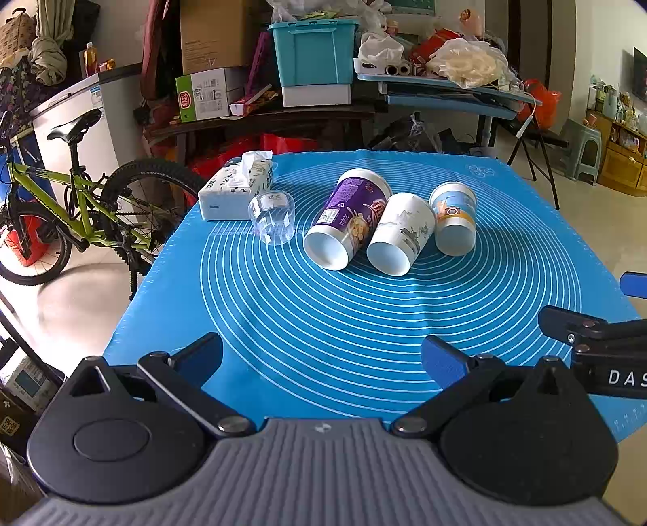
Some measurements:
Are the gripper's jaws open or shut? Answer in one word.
Open
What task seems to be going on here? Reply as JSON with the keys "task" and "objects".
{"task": "picking up or arranging cups on a table", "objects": ["paper cups", "clear plastic cup"]}
Of the blue mat at (364, 324) and the purple paper cup at (348, 219), which sits deeper in the scene?
the purple paper cup
How far back from the lens is the tissue pack at (236, 190) (millimeters)? Spell it out.
four hundred six millimetres
Going by depth from the camera, is the blue-and-orange cup at (454, 219) the nearer one relative to the teal bin at (311, 53)? True or false?
true
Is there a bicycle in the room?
Yes, a green one.
